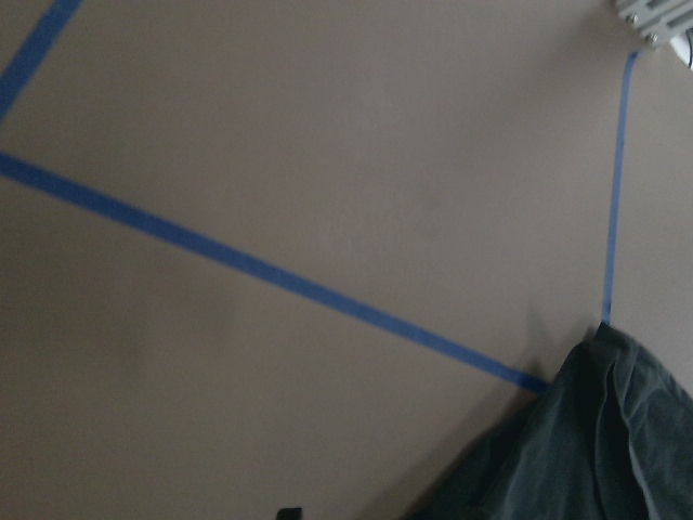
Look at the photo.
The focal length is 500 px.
Q: Distance from camera to the surface at column 177, row 70: does it exceed 9.3cm? Answer yes or no.
A: yes
Q: Please tell me the depth of the surface at column 9, row 219 as seen from the camera. Answer in cm. Round it.
A: about 19cm
Q: The surface at column 434, row 178 vs the surface at column 536, row 98, which is nearer the lens?
A: the surface at column 434, row 178
Q: Camera-wise, the surface at column 518, row 174 or the surface at column 417, row 455, which is closer?
A: the surface at column 417, row 455
Q: Could you estimate how far the surface at column 618, row 140 is from the camera? Answer in cm. Round it.
A: about 39cm
Q: So how far is the surface at column 434, row 178 from the surface at column 177, row 70? Answer in cm. Round it.
A: about 15cm
